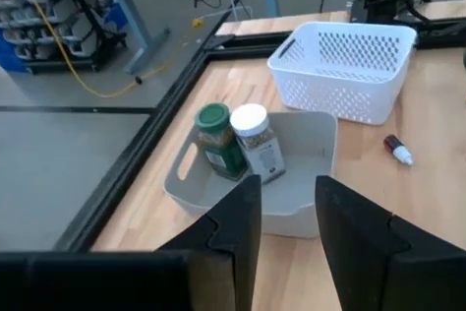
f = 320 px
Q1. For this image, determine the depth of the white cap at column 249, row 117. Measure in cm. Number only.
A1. 37.6

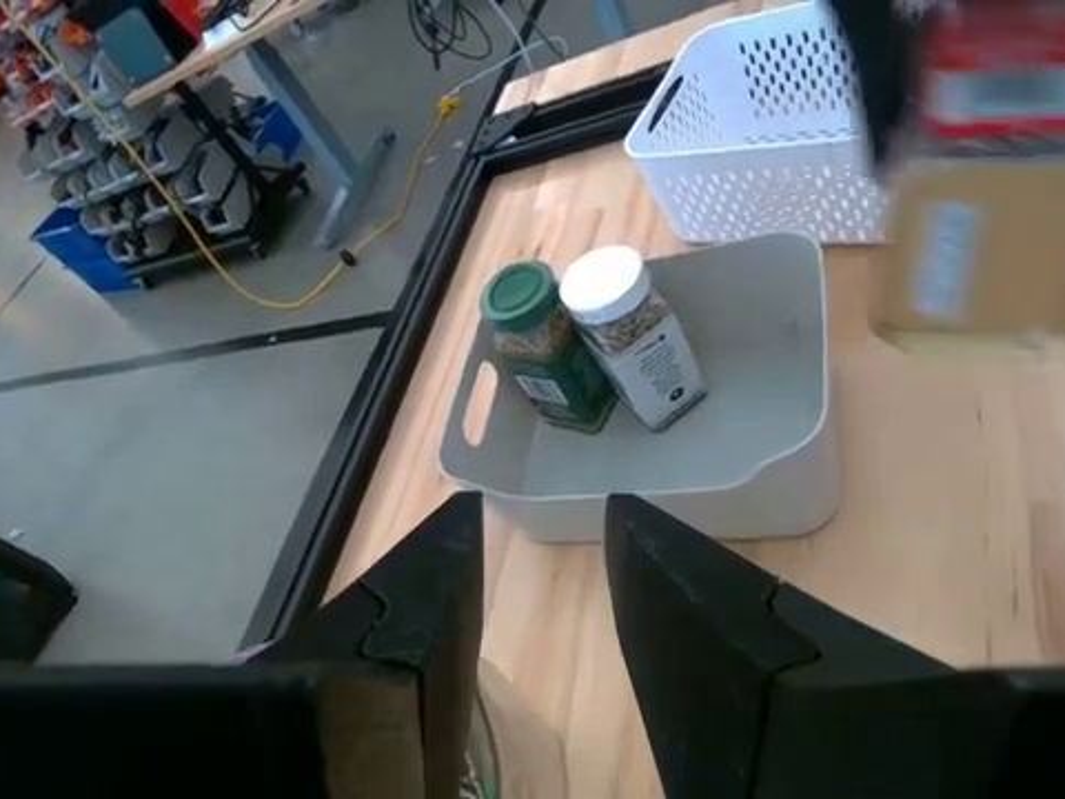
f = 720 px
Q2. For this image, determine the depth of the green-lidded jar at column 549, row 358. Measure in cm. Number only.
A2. 39.5

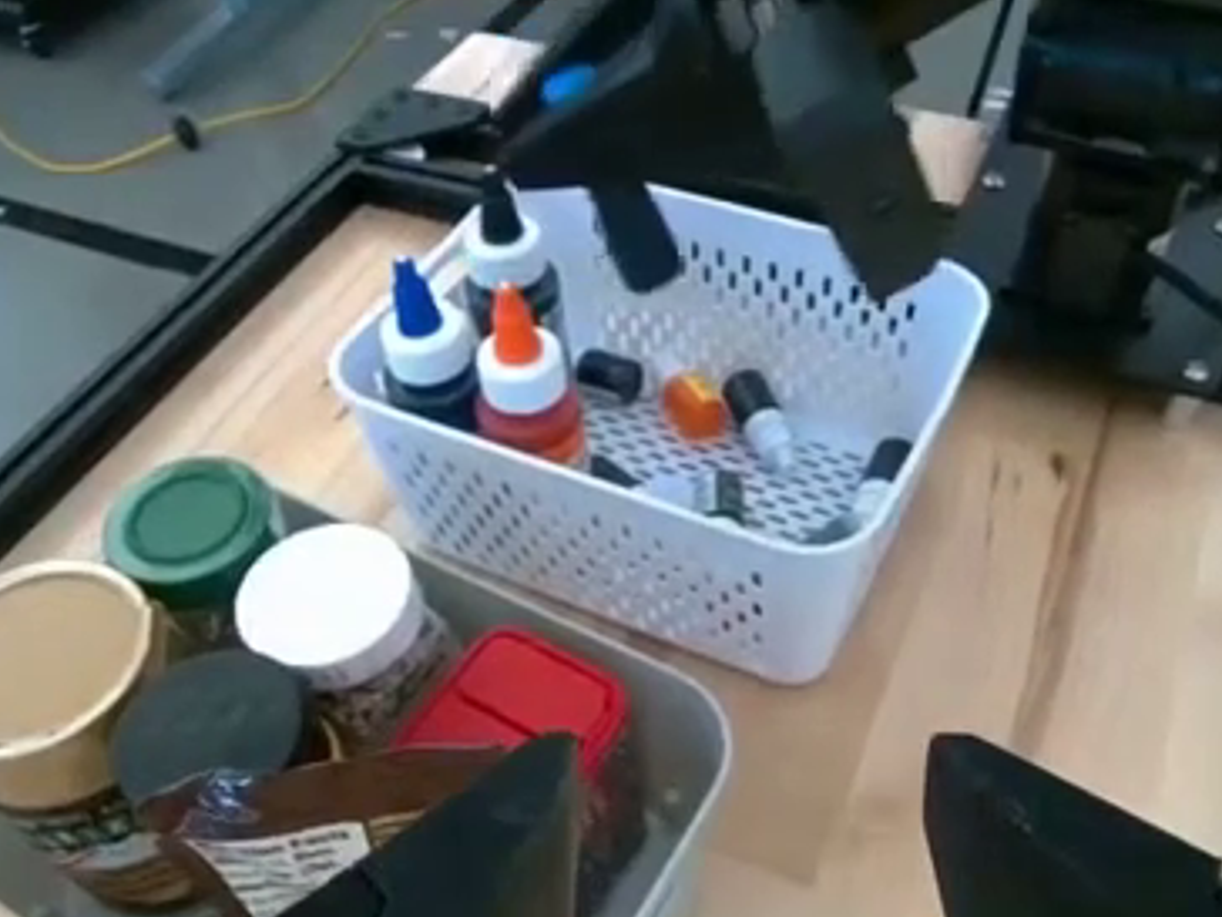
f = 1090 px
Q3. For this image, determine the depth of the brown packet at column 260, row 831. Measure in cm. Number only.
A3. 23.2

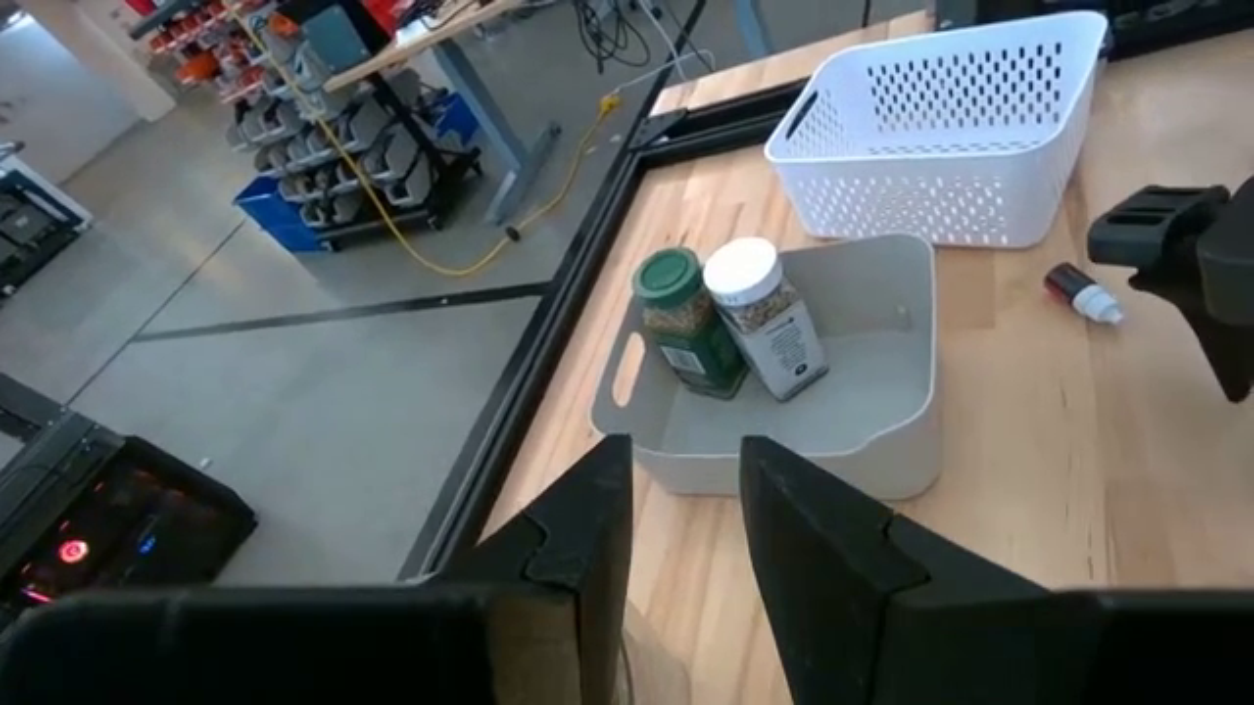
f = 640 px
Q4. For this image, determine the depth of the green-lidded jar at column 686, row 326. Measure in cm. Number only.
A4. 39.5

